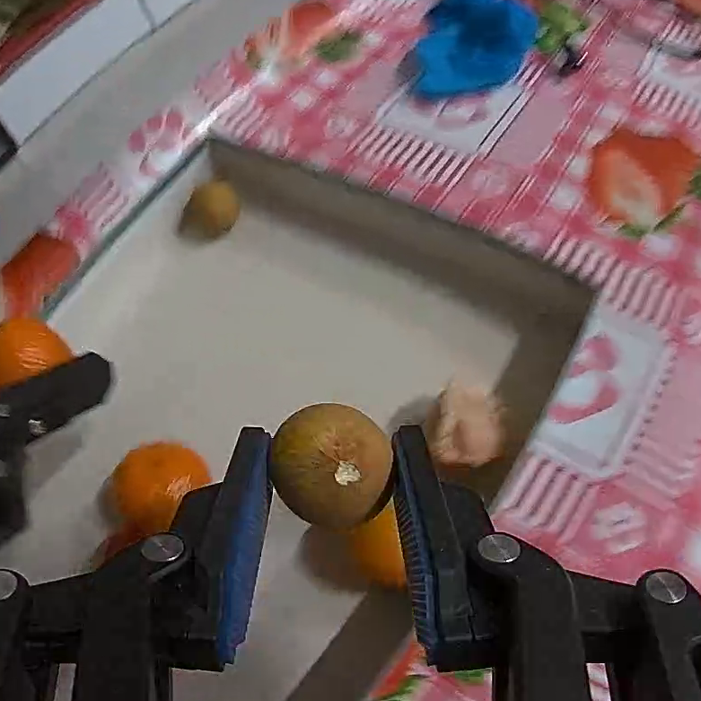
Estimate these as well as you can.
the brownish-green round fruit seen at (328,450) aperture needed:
2.4 centimetres
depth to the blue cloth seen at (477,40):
31.4 centimetres
